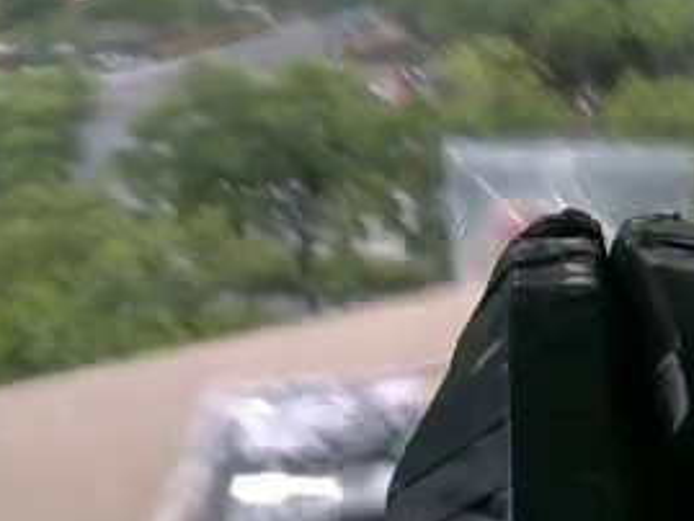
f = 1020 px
**How far into the scene is the point at (535, 362), counting from the camera?**
I'd say 7cm.

**Where along the depth axis is the point at (548, 261), counting from the camera?**
Looks like 8cm.

**Please tell me the depth of the point at (130, 292) as seen from the camera.**
It's 96cm away.

**What's the length of the vector from the point at (535, 362) to the point at (287, 447)?**
Straight line: 40cm.

